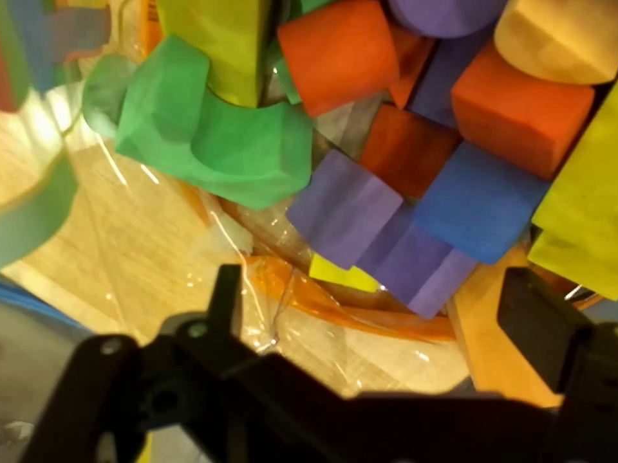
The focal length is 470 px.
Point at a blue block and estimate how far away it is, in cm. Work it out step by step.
Location: (481, 202)
Edge pixels: (435, 178), (525, 227)
Apparent size = sqrt((525 - 435)^2 + (227 - 178)^2) = 102 px
Actual size: about 3.7 cm
Depth = focal length * actual size / apparent size = 470 * 3.7 / 102 = 17.0 cm
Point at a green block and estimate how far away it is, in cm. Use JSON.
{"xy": [214, 148], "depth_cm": 19.7}
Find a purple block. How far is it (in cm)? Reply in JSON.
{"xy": [345, 209], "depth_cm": 18.1}
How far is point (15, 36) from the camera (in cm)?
12.1
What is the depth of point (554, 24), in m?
0.123
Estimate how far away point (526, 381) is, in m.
0.204
